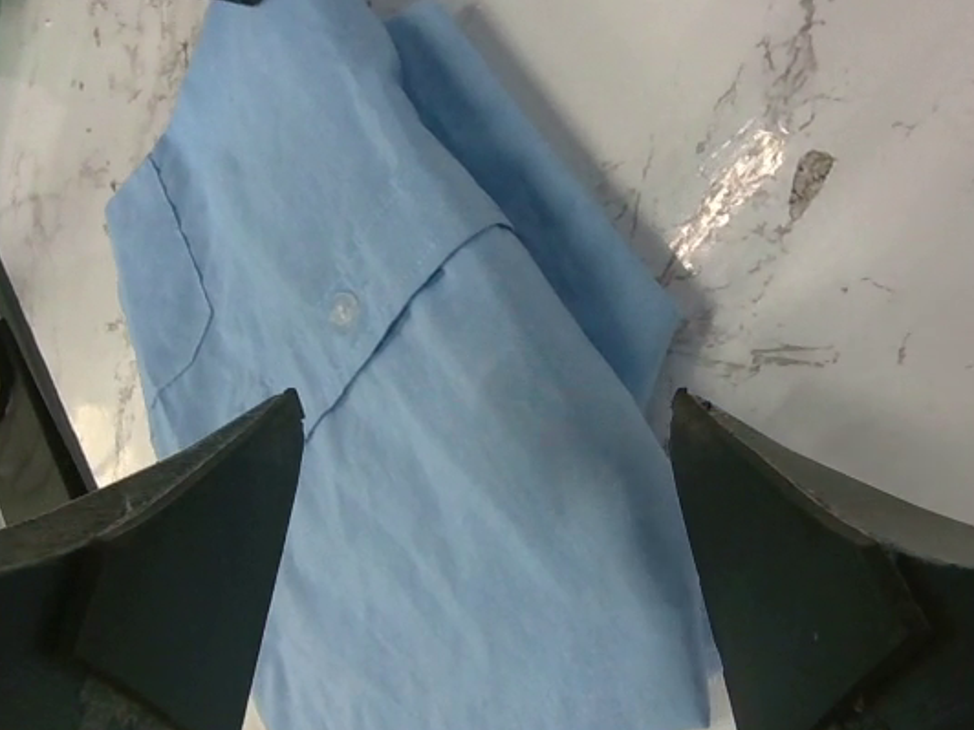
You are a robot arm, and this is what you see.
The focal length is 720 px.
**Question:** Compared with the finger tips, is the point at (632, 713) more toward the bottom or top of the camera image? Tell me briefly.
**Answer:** The point at (632, 713) is nearer the bottom of the camera image than the finger tips.

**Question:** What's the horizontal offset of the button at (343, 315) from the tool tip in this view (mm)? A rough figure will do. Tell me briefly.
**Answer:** 40 mm left or so.

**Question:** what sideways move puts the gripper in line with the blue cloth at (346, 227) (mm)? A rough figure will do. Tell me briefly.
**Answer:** 39 mm left, approximately.

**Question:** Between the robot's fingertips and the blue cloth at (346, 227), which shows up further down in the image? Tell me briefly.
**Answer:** In the image, the robot's fingertips appear further down.

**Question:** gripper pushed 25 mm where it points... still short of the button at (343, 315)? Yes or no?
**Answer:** yes

